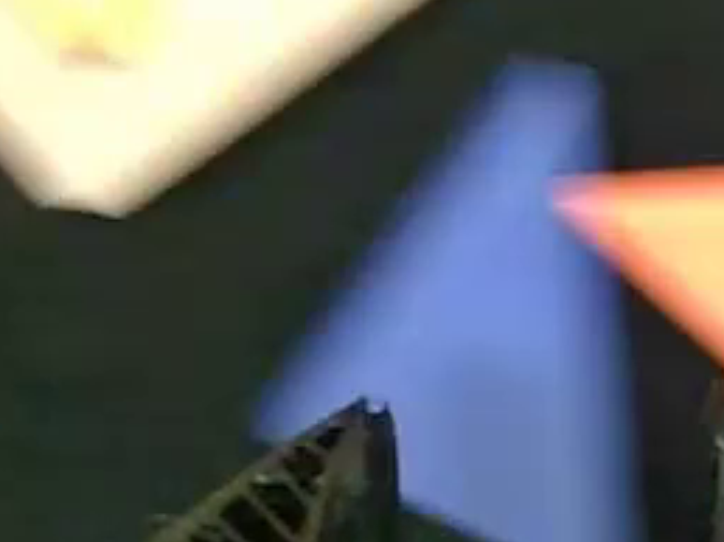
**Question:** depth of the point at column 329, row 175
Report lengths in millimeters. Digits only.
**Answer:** 139

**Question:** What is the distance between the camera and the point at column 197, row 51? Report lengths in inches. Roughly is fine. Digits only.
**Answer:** 5

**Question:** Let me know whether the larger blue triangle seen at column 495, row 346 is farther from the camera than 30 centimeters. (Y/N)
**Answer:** N.

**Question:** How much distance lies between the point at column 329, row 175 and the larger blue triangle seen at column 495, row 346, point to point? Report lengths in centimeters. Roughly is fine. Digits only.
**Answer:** 3

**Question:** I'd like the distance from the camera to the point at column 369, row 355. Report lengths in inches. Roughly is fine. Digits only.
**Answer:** 6

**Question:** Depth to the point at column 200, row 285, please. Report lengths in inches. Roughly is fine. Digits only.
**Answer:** 6

